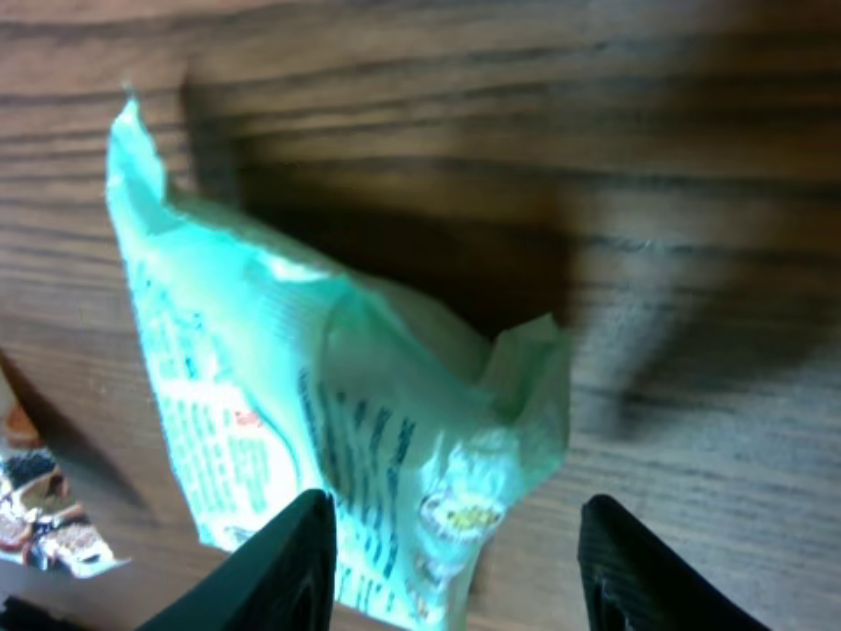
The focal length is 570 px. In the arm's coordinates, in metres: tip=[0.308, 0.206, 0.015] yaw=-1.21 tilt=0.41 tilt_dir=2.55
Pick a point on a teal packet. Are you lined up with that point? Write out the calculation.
Teal packet: pixel (333, 388)
Going straight down, the gripper lands at: (461, 521)
Offset right in the image ≈ -0.023 m
Offset up in the image ≈ 0.021 m
Image right, in the arm's axes = (cos(yaw), sin(yaw)) = (cos(-1.21), sin(-1.21)) = (0.353, -0.936)
Image up, in the arm's axes = (-sin(yaw), cos(yaw)) = (0.936, 0.353)
Move = offset right × image right + offset up × image up = -0.023 × (0.353, -0.936) + 0.021 × (0.936, 0.353) = (0.012, 0.029) m
New position = tip + move = (0.308, 0.206) + (0.012, 0.029) = (0.320, 0.235) m
Length of the move = √(0.012² + 0.029²) = 0.031 m
Lined up (within 0.02 m)? 0.031 ≥ 0.02, so no
